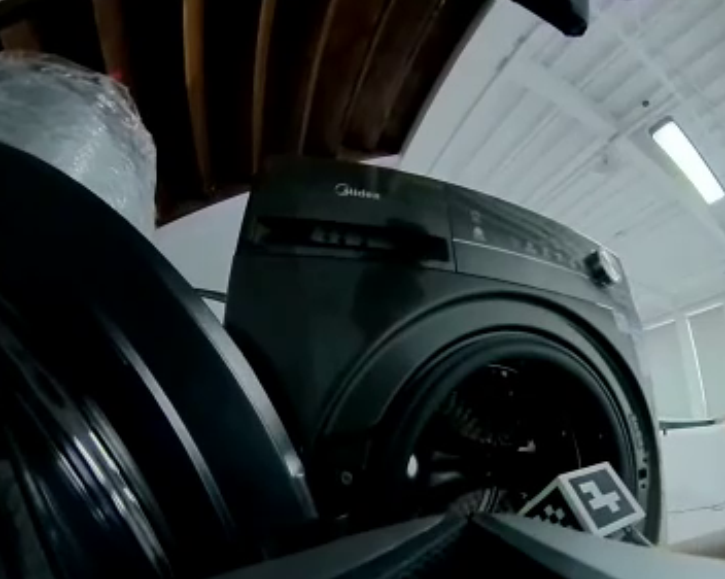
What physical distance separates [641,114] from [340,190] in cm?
262.6

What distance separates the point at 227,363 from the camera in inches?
6.79

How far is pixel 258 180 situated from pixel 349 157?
1992 mm

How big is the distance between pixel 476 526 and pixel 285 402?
0.606 ft

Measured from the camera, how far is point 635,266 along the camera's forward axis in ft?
10.634

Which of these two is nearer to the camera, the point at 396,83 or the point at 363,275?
the point at 363,275

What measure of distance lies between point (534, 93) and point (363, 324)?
2313 mm

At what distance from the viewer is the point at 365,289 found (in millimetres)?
287

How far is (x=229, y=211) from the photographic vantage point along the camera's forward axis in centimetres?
184.6

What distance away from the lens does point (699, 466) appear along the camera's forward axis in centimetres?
136.7

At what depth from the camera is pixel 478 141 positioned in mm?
2247

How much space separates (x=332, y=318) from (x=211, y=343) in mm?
115

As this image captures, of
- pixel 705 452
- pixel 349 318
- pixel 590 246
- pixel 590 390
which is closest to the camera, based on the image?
pixel 349 318

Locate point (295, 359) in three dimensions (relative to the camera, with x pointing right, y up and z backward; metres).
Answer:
(-0.054, -0.054, -0.251)

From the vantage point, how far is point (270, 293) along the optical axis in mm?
273

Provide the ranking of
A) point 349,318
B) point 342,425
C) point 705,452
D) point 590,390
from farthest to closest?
point 705,452
point 590,390
point 349,318
point 342,425

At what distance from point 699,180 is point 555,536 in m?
2.975

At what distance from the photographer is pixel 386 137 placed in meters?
2.270

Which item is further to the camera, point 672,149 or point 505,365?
point 672,149

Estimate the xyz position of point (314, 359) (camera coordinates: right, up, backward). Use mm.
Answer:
(-40, -55, -253)

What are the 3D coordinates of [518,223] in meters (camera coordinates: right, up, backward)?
(0.193, 0.093, -0.374)

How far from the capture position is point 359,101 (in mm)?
1873

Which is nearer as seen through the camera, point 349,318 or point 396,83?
point 349,318
